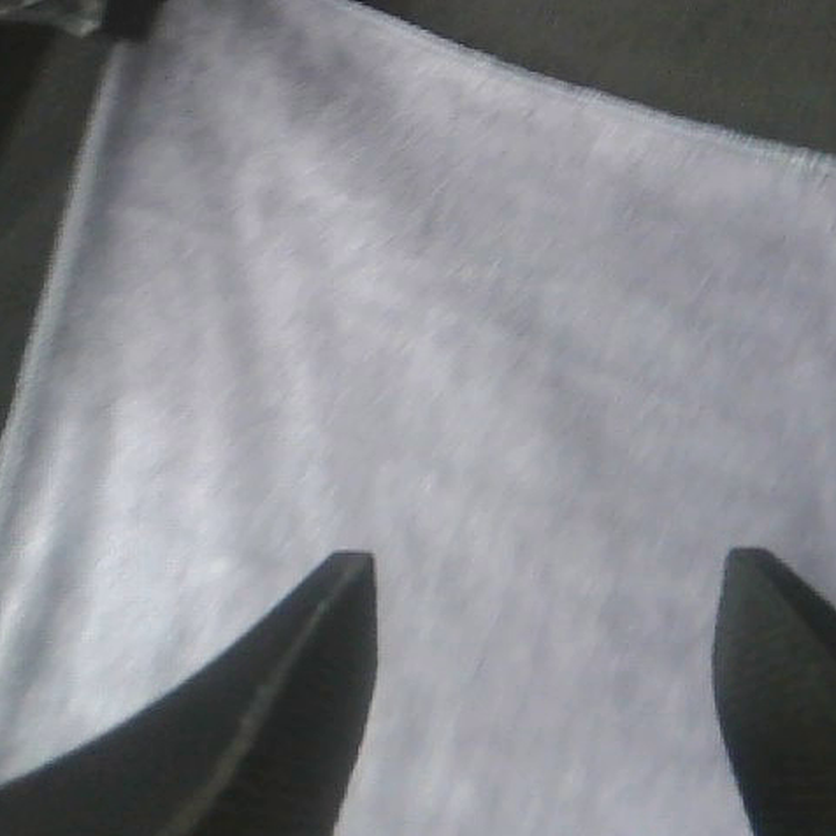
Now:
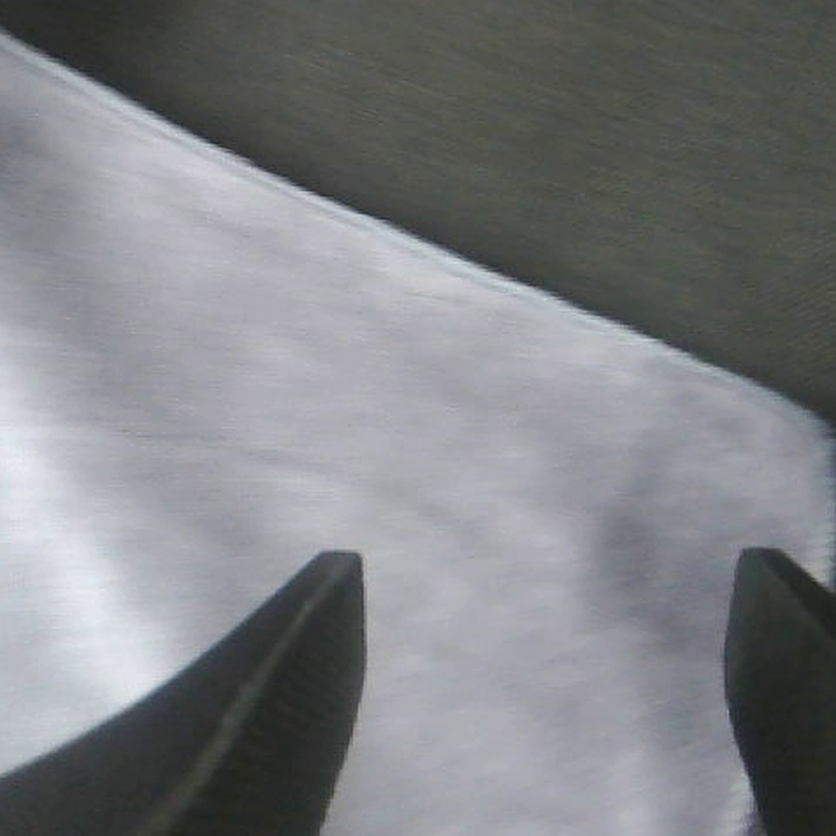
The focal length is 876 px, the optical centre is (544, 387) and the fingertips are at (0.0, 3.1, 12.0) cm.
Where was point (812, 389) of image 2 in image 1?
out of view
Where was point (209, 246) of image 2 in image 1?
[481, 131]
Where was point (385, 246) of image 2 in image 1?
[602, 114]
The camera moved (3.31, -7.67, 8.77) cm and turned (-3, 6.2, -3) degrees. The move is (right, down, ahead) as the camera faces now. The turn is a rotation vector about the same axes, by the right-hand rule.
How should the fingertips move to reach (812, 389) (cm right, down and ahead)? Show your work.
Match in image 1: out of view, so can't triangulate
Estimated depth ~ 20.5 cm
Right of the camera = (x - centre x) * depth / focal length = (812 - 544) * 20.5 / 876 = 6.3 cm
Down from the camera = (y - centre y) * depth / focal length = (389 - 387) * 20.5 / 876 = 0.0 cm
Offset = (right, down, depth) - fingertips = (6.3, 0.0, 20.5) - (0.0, 3.1, 12.0) = (6.3, -3.1, 8.5) cm
Between the fingers? no
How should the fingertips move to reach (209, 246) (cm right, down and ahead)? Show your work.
Match in image 1: (481, 131)
Lens distortion: small
With the camera's turn undone = (481, 131) rotated by (3, -6.2, 3) degrees = (398, 71)
Parallax in x = 398 - 209 = 189 px
Pixels from centre = 398 - 544 = -146 px
Depth = (focal length * move right - pixels from centre * move ahead) / parallax = (876 * 3.31 - (-146) * 8.77) / 189 = (2899.56 - (-1280.42)) / 189 = 4179.98 / 189 = 22.1 cm
Right of the camera = (x - centre x) * depth / focal length = (209 - 544) * 22.1 / 876 = -8.5 cm
Down from the camera = (y - centre y) * depth / focal length = (246 - 387) * 22.1 / 876 = -3.6 cm
Offset = (right, down, depth) - fingertips = (-8.5, -3.6, 22.1) - (0.0, 3.1, 12.0) = (-8.5, -6.7, 10.1) cm
Between the fingers? no
